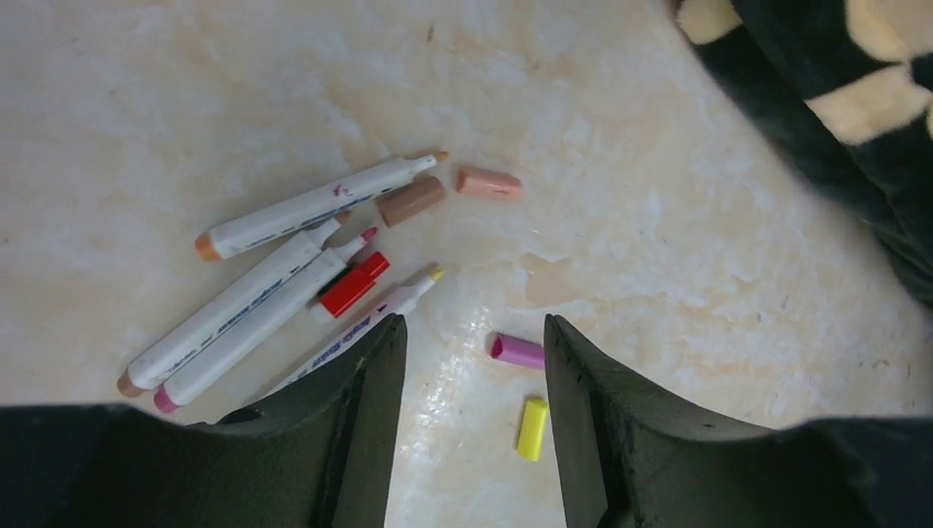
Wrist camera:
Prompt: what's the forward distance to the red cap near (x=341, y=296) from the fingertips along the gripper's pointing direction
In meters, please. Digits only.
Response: 0.04

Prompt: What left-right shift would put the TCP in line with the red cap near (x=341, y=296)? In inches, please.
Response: left by 2

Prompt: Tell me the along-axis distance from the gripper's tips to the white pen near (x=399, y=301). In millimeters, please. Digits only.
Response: 45

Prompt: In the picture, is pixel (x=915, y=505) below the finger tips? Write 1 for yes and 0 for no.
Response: 1

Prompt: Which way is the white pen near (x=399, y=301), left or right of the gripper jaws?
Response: left

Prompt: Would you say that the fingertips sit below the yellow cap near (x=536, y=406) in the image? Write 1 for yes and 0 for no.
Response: 0

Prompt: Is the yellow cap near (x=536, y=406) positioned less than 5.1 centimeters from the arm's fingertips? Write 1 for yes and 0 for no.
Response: 0

